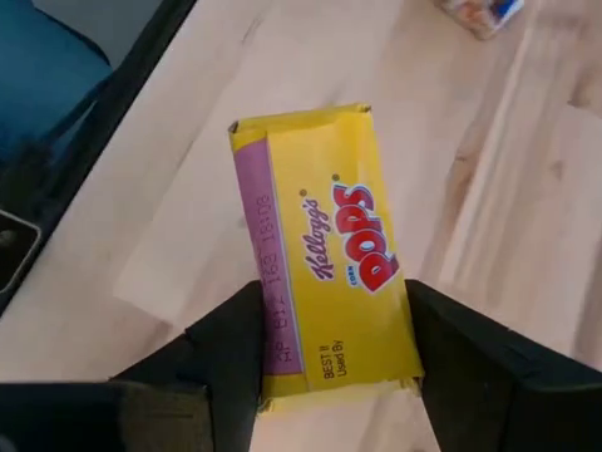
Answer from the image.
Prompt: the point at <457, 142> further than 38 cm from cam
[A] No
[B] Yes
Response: A

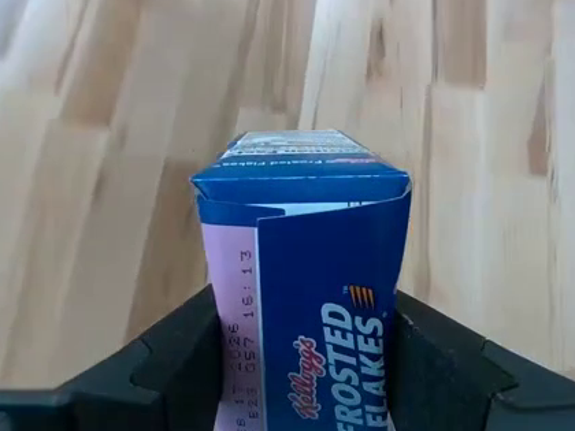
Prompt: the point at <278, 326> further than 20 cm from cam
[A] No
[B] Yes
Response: A

